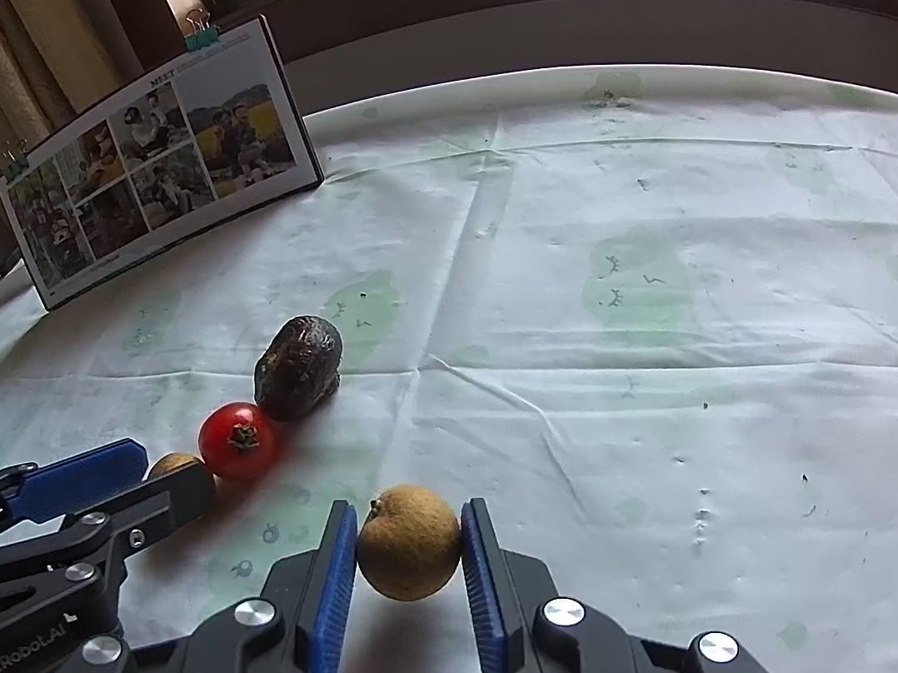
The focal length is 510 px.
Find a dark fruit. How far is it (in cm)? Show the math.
Pixel: (299, 366)
Opposite edges: (268, 347), (333, 393)
Apparent size = sqrt((333 - 268)^2 + (393 - 347)^2) = 80 px
True size ≈ 3.0 cm
Depth = focal length * true size / apparent size = 510 * 3.0 / 80 = 19.1 cm
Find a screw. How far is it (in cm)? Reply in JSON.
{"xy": [563, 611], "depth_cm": 7.5}
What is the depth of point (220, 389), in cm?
22.2
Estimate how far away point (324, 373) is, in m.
0.18
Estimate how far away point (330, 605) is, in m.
0.08
